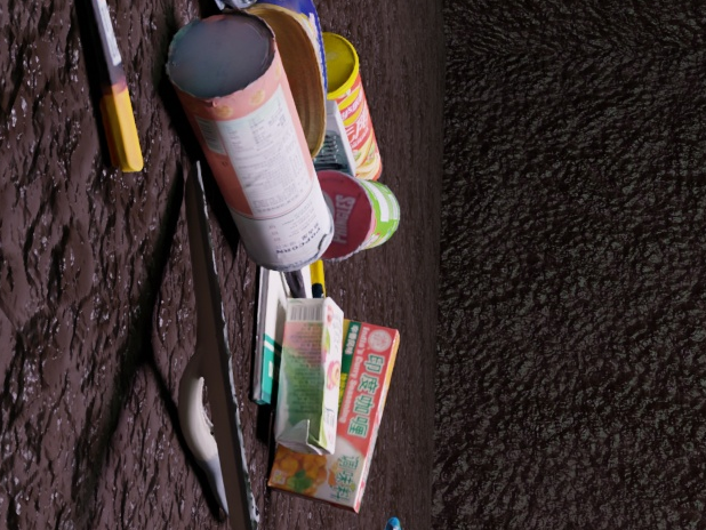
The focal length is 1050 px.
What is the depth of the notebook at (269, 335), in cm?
93.4
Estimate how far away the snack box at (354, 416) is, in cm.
90.0
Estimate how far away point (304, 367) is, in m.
0.850
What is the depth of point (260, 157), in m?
0.670
